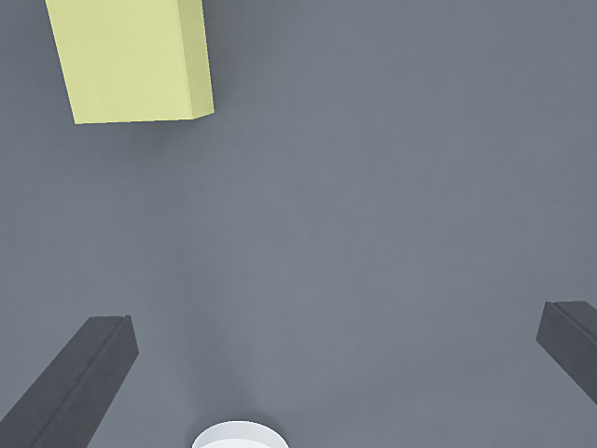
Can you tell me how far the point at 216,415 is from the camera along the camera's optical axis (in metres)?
0.313

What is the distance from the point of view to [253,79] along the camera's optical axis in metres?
0.220

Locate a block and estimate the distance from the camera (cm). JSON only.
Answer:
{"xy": [132, 59], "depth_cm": 16.9}

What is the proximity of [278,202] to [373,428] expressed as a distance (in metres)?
0.221

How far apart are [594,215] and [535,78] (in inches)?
4.15

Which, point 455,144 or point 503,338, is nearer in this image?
point 455,144

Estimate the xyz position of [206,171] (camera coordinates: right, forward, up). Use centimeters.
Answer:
(-6.0, 23.9, 3.4)

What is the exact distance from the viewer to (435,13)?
20.8 cm

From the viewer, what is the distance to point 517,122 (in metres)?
0.229

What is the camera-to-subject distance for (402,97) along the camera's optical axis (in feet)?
0.733

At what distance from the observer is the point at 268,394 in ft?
1.001

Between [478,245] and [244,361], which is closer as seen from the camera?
[478,245]

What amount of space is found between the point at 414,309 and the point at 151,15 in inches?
9.72

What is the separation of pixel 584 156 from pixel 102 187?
31.5cm

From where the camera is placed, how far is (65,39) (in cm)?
16.6

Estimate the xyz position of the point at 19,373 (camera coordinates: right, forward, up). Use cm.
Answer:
(-22.6, 29.7, -12.1)

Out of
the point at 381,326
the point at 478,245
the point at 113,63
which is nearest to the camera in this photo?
the point at 113,63

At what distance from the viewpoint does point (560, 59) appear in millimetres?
216
